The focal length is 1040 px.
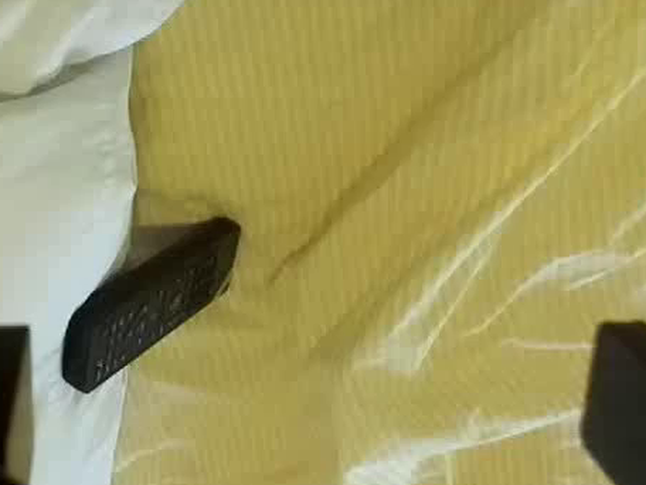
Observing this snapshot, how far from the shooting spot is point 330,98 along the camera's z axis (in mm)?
616

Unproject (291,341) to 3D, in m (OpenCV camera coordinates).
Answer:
(-0.023, 0.067, 0.716)

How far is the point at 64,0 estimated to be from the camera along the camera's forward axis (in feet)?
1.434

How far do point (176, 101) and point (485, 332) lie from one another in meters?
0.241

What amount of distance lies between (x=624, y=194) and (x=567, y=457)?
197 mm

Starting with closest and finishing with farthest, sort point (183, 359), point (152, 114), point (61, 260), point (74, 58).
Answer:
1. point (74, 58)
2. point (61, 260)
3. point (152, 114)
4. point (183, 359)

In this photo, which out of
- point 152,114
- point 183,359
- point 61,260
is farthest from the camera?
point 183,359

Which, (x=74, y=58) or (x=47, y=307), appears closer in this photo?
(x=74, y=58)

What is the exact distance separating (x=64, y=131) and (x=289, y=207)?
0.663 ft

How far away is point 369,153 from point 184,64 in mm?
122

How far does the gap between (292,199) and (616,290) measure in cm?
20.4

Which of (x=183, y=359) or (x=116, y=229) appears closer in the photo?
(x=116, y=229)

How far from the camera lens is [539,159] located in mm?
589

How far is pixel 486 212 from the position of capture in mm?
605

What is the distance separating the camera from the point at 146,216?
66.2 centimetres

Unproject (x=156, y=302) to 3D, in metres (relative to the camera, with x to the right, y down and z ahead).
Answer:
(-0.099, 0.036, 0.616)

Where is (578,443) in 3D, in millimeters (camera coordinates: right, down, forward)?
(164, 132, 734)

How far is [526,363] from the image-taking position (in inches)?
27.48

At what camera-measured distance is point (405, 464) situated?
2.326ft

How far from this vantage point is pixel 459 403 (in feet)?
2.276

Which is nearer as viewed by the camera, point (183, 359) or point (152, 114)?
point (152, 114)

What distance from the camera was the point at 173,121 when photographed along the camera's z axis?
61.5 centimetres

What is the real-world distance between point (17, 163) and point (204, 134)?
0.522ft
